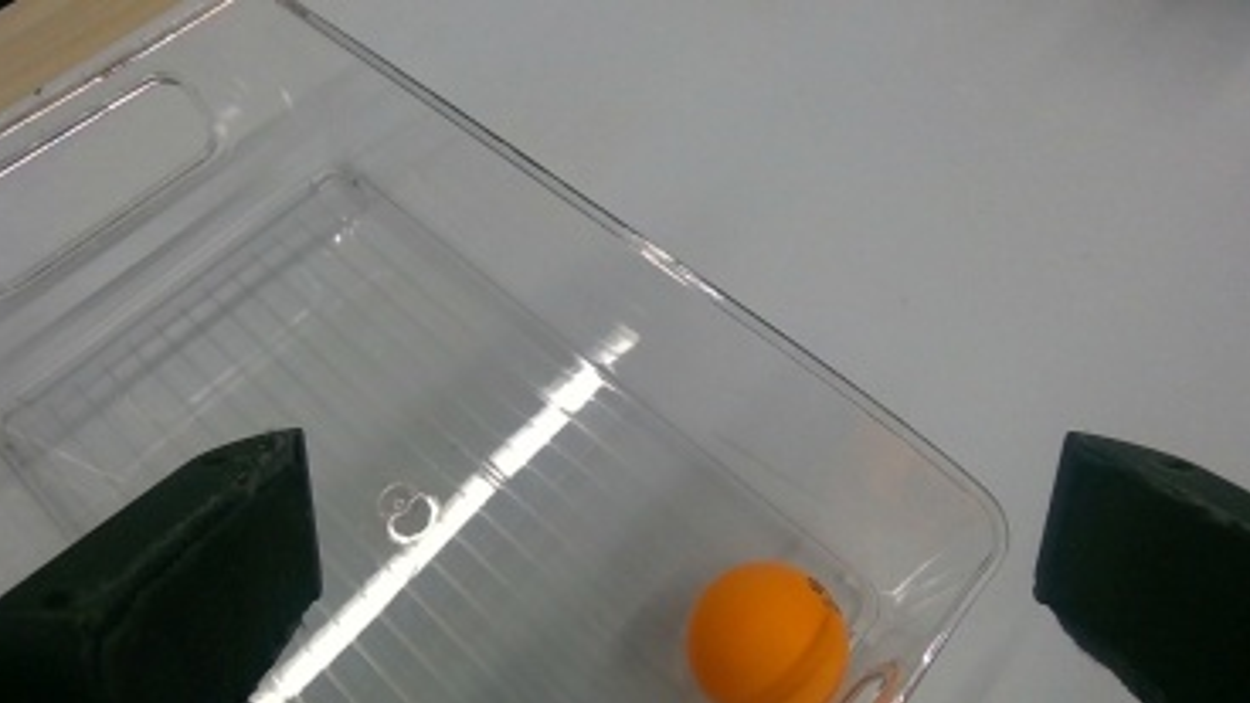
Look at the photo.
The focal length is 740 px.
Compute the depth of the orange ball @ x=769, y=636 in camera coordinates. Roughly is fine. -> Depth: 17 cm.
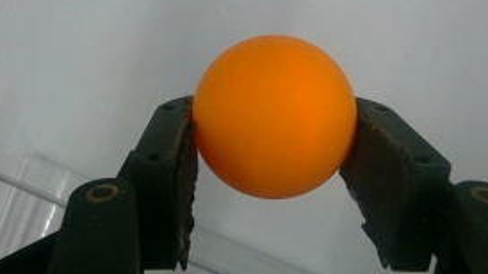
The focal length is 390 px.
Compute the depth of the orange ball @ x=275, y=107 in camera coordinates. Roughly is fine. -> Depth: 7 cm.
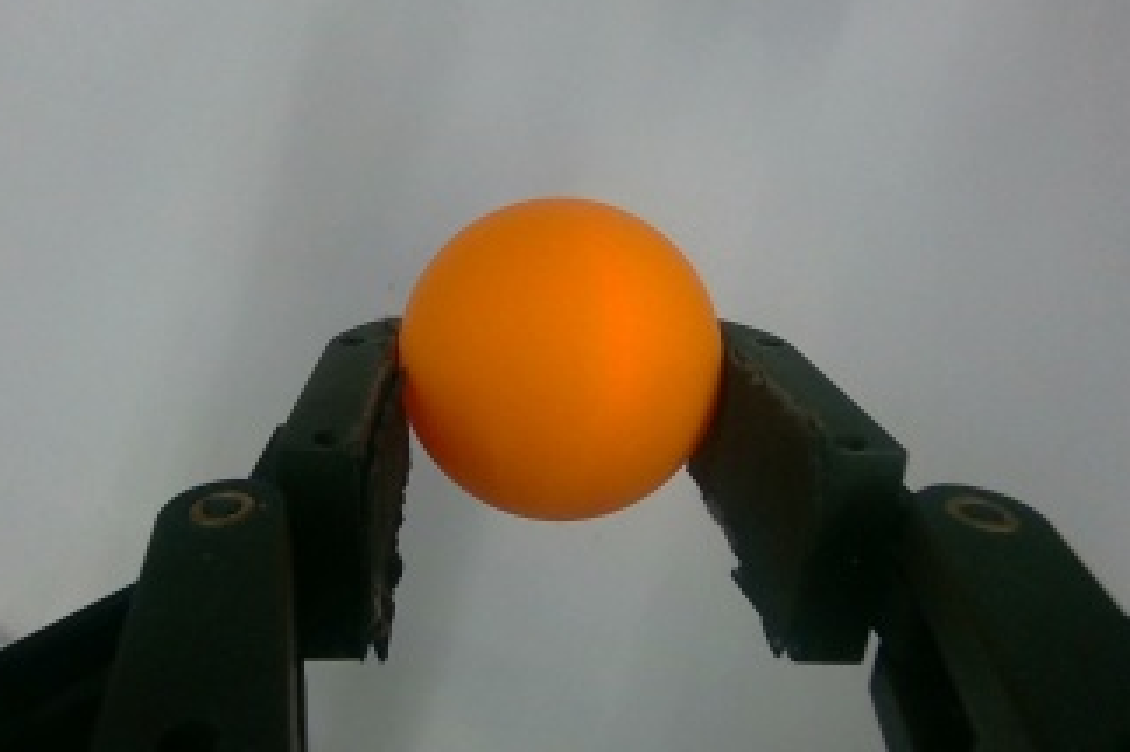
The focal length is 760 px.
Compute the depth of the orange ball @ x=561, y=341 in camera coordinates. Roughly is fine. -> Depth: 7 cm.
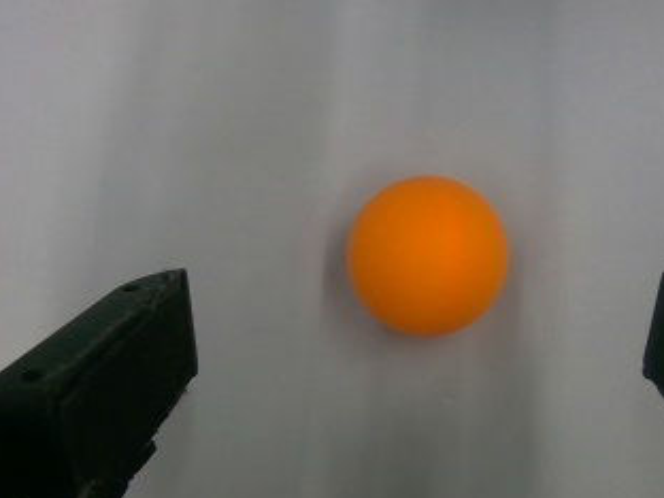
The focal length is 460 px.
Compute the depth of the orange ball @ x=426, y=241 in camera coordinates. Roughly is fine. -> Depth: 10 cm.
